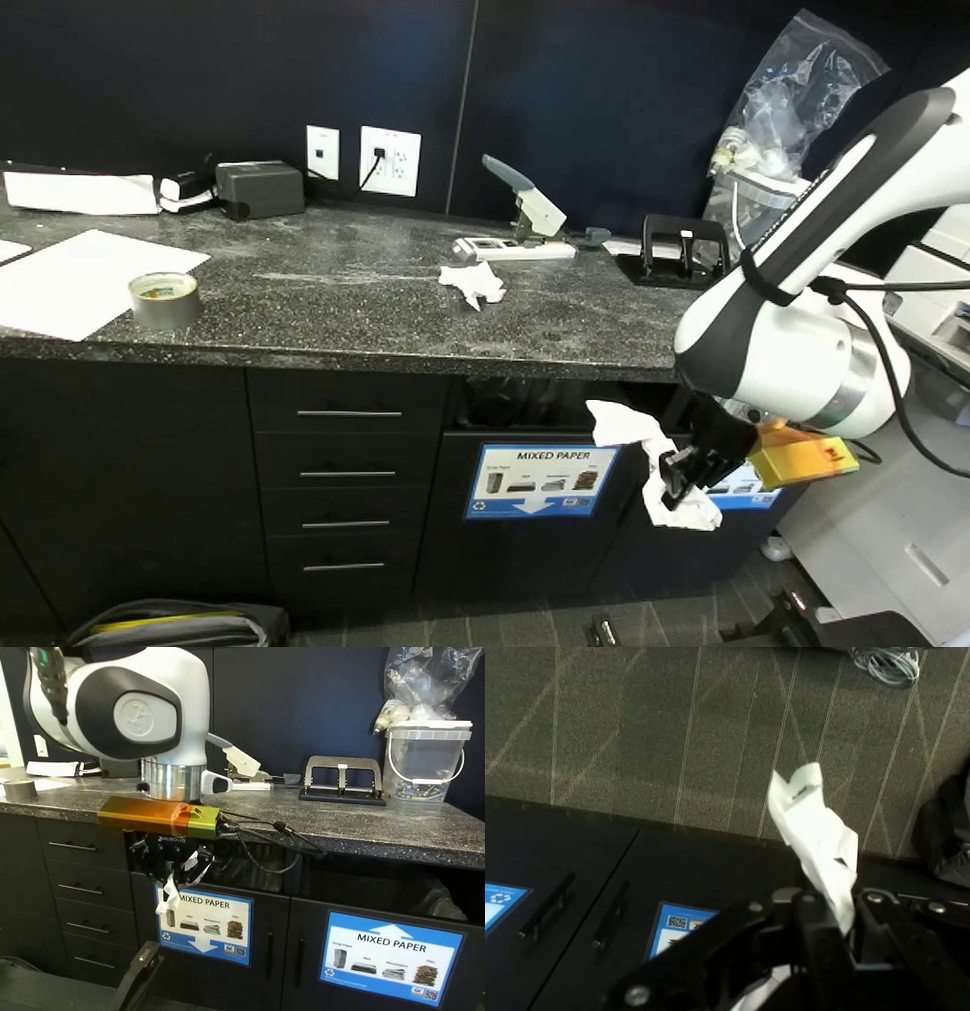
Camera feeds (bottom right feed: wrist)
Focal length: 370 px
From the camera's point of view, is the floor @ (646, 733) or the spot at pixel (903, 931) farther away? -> The floor @ (646, 733) is the farther one.
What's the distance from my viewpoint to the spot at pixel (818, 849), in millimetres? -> That's 140mm.
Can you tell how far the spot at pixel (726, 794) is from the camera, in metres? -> Looks like 0.961m.
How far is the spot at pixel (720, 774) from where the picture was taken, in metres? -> 0.943m from the camera.
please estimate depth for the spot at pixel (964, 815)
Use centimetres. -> It's about 85.7cm away.
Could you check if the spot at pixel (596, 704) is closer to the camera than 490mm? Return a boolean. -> False
